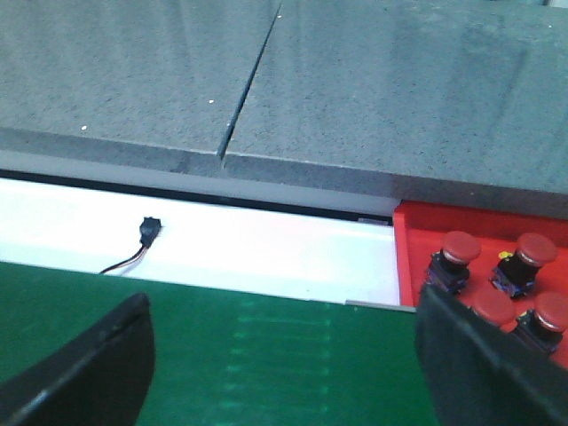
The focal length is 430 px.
Input: L/R offset to the red button at (462, 248) from the tips in cm?
Output: Probably 17.7 cm right.
Input: How much does the wrist need to advance for the fingertips to be even with the red button at (462, 248) in cm?
Output: Looks like 28.7 cm.
